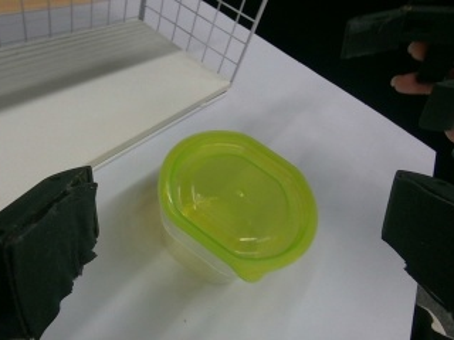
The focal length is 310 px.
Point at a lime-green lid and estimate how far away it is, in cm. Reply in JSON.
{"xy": [237, 199], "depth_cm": 19.9}
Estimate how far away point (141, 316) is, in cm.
18.8
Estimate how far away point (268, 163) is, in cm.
22.5
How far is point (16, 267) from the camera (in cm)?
5.8
